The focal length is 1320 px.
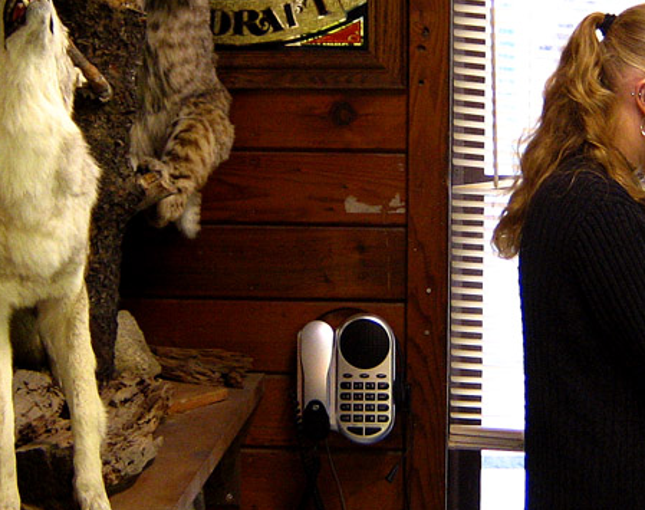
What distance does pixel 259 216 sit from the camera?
109 inches

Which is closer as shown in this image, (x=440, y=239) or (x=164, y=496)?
(x=164, y=496)

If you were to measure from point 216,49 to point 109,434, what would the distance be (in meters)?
0.99

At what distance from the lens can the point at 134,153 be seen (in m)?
2.49

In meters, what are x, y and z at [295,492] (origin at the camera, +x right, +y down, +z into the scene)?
(-0.06, 0.51, 2.82)

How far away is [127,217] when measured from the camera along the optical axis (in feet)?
7.42

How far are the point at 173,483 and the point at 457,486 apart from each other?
3.60 ft

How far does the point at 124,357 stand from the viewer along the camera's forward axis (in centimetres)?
239

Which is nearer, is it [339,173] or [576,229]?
[576,229]

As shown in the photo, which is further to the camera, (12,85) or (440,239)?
(440,239)

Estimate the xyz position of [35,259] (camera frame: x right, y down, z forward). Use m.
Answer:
(-0.39, 0.01, 1.76)

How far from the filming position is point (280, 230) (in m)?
2.77

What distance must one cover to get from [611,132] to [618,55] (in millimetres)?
129

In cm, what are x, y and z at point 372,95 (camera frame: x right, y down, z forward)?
(10, -33, 273)

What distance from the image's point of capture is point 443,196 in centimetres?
274

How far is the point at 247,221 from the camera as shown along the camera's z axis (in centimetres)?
277

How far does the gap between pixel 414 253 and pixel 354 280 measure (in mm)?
139

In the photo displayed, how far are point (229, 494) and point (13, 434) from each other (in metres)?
1.07

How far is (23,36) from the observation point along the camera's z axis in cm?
169

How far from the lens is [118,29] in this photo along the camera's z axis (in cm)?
212

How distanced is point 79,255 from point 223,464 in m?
1.05
